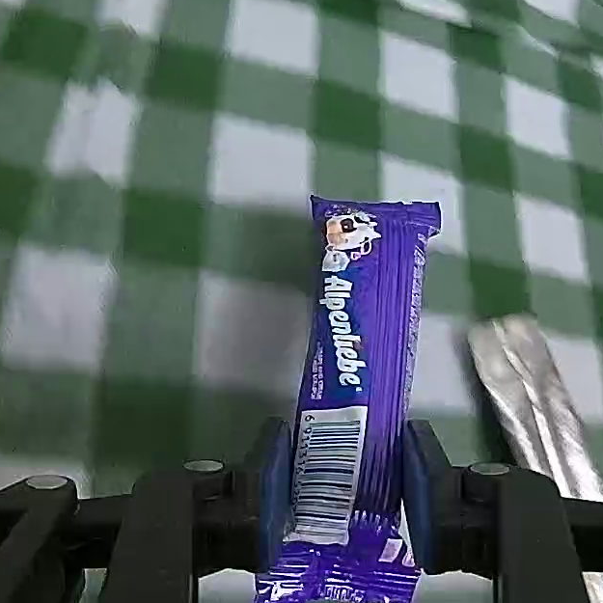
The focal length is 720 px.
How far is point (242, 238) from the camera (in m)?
0.219
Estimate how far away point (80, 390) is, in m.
0.180
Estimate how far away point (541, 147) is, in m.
0.299
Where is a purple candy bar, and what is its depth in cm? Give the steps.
Position in the image: (364, 352)
Opposite edges: (334, 600), (359, 202)
Apparent span = sqrt((359 - 334)^2 + (600 - 202)^2) = 399 px
Actual span: about 8.6 cm
Distance = focal length * actual span / apparent span = 720 * 8.6 / 399 = 15.5 cm
